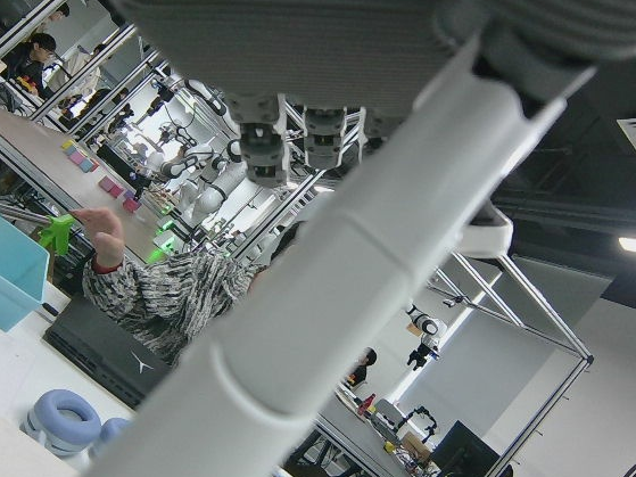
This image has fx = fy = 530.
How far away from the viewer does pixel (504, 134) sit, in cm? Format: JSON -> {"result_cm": 7.5}
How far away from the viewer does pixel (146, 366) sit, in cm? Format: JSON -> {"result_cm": 106.0}
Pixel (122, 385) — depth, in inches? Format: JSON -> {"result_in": 36.2}
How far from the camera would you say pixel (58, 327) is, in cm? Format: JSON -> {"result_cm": 89.2}
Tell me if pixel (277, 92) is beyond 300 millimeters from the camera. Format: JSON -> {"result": false}
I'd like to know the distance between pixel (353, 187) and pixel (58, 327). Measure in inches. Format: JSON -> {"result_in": 37.0}
